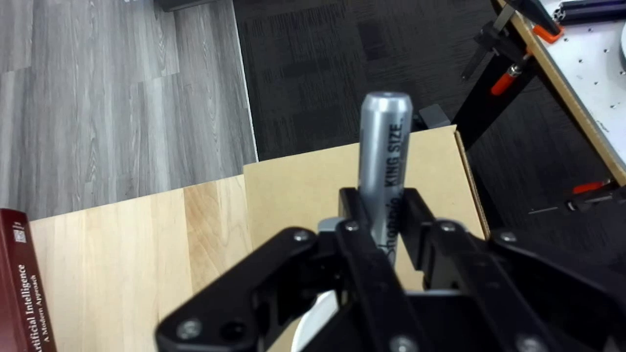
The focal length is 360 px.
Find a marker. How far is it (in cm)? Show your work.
Position in the image: (386, 147)
Edges: (358, 177), (404, 179)
Apparent span = sqrt((404 - 358)^2 + (179 - 177)^2) = 46 px
Physical span ≈ 2.0 cm
Depth = focal length * physical span / apparent span = 360 * 2.0 / 46 = 15.7 cm
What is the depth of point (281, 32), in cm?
147.4
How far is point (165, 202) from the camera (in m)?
0.438
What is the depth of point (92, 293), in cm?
42.0
